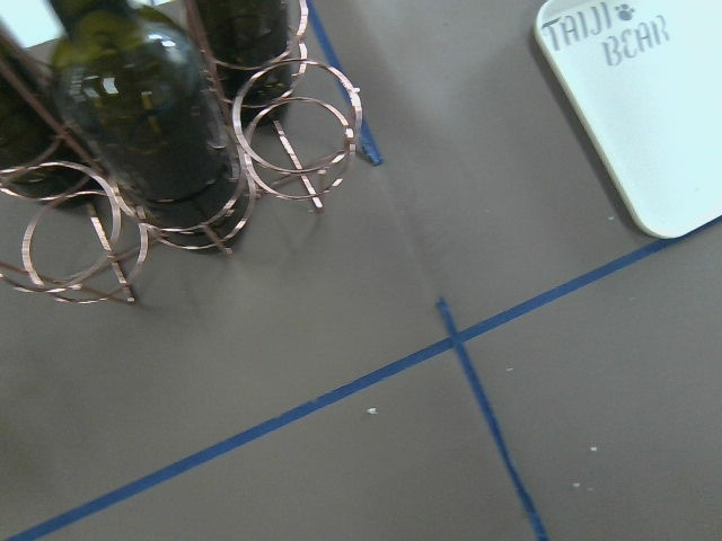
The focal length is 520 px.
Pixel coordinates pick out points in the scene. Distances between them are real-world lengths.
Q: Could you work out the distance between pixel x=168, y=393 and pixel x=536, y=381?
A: 31.5 centimeters.
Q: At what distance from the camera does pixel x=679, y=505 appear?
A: 47.3 centimeters.
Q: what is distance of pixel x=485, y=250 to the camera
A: 47.9 centimeters.
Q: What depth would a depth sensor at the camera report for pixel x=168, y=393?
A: 42.2 centimeters.
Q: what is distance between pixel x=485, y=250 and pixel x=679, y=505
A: 29.0 centimeters.
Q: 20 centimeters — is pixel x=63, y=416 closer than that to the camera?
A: No.
